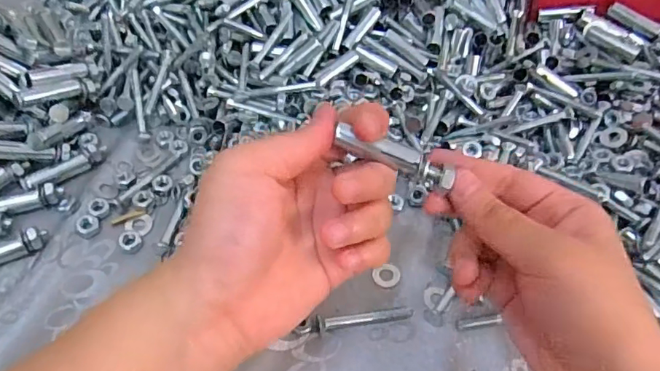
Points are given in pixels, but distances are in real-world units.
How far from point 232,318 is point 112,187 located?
183 mm

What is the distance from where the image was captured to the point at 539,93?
1.287 feet

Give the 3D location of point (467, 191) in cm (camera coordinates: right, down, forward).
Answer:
(6.0, 0.3, 22.9)

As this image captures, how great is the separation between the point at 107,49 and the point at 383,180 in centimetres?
27.3

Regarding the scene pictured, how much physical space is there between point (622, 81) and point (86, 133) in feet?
1.250

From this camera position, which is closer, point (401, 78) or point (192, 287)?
point (192, 287)

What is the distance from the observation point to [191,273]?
0.187 m

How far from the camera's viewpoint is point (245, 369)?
0.898ft

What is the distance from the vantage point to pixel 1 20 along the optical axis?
36.9 centimetres

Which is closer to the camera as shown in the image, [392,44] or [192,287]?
[192,287]

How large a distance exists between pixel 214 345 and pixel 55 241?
0.548 feet

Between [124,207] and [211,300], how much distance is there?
0.168 metres

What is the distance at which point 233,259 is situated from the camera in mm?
191

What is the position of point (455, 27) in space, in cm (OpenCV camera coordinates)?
(9.8, -12.3, 40.8)

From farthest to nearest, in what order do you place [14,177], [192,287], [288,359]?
[14,177], [288,359], [192,287]

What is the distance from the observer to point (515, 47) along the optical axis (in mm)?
404

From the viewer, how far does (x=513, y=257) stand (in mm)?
218

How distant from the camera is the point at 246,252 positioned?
0.637 feet

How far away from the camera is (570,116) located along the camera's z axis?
37.8cm

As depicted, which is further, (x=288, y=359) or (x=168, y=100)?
(x=168, y=100)

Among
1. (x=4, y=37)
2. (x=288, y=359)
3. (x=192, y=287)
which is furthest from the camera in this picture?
(x=4, y=37)

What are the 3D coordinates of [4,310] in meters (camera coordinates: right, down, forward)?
(-0.179, 0.069, 0.281)

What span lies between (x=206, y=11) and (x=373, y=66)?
0.140 meters
